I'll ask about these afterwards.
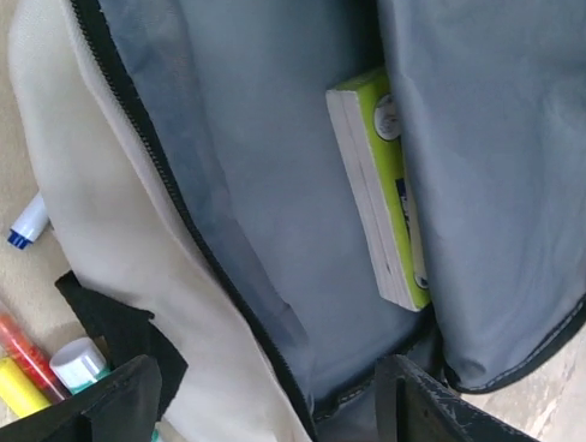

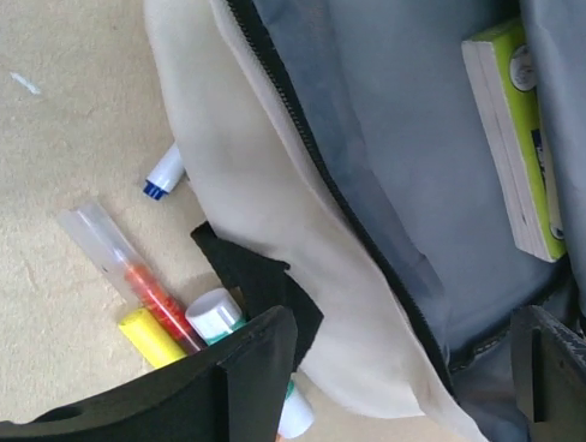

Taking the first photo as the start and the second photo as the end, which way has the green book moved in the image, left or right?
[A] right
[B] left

A

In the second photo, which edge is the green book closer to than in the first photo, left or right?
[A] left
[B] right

B

